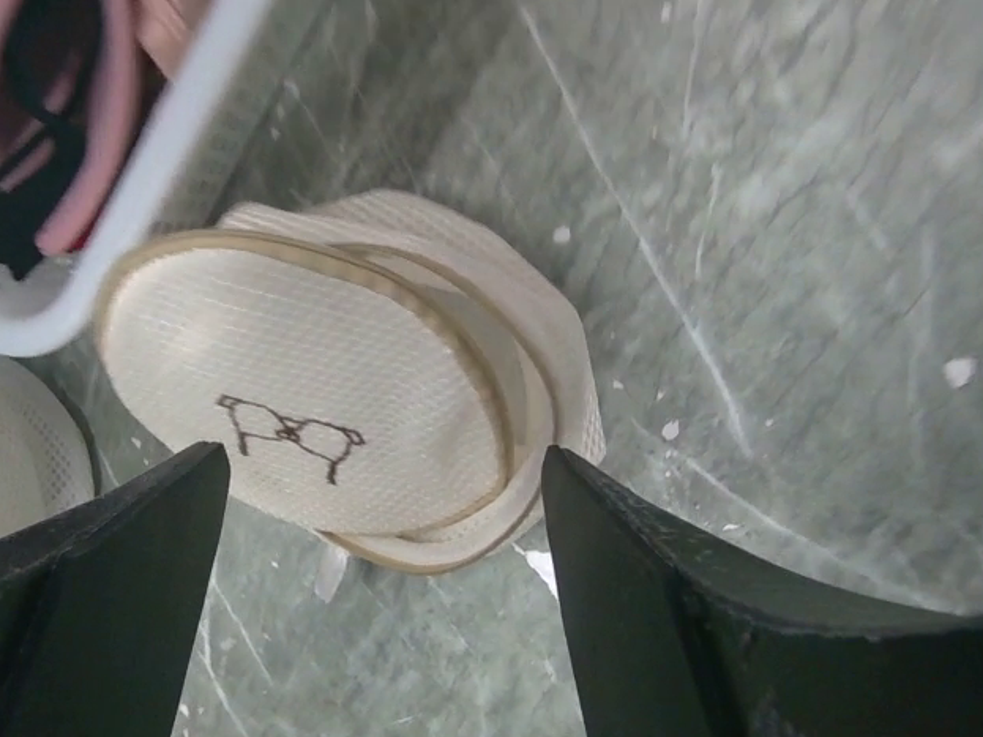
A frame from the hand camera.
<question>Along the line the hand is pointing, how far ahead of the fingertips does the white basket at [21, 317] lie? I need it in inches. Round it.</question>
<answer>4 in</answer>
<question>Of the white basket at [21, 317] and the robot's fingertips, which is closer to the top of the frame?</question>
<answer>the white basket at [21, 317]</answer>
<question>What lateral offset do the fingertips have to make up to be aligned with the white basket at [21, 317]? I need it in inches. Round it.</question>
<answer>5 in left</answer>
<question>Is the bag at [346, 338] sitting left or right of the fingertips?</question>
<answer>left</answer>
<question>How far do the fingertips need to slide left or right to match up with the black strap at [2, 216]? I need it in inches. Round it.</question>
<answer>6 in left</answer>
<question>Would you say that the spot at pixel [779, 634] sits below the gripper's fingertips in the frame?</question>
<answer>yes</answer>
